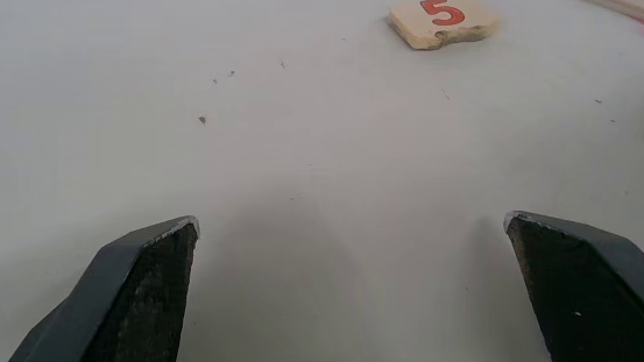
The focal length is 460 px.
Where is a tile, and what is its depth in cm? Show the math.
Location: (439, 22)
Edge pixels: (396, 31), (490, 11)
Apparent span = √((490 - 396)² + (31 - 11)²) = 96 px
Real span ≈ 3.9 cm
Distance from the camera = focal length · real span / apparent span = 460 · 3.9 / 96 = 18.7 cm
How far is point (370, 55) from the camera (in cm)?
17.5
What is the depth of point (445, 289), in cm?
10.5
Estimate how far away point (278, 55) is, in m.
0.177
